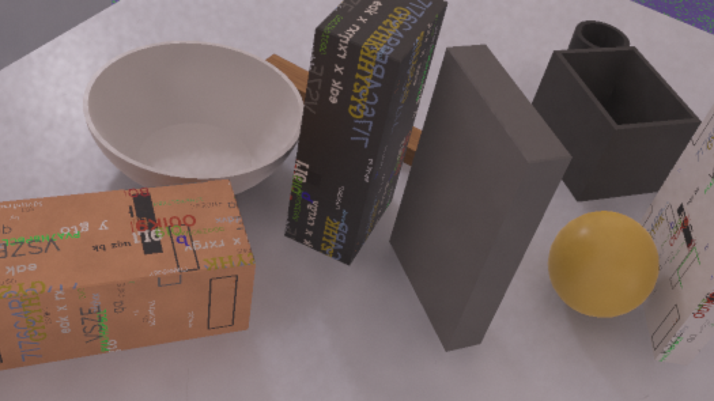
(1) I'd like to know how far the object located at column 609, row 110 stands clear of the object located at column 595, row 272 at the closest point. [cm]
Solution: 5.9
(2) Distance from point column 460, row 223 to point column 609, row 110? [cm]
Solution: 27.9
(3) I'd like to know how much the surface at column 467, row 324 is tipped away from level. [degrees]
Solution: 90
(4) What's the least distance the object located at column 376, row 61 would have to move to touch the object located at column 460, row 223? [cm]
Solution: 1.3
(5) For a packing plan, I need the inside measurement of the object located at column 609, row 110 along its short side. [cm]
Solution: 6.5
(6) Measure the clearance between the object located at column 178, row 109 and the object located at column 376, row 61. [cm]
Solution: 1.4
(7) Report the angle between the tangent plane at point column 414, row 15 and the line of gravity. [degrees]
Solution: 90
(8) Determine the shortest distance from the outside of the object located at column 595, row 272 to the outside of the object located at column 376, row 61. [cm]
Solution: 11.0
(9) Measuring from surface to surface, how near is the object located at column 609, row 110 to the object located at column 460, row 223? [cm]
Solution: 13.3
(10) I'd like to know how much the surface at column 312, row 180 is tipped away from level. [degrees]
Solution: 90
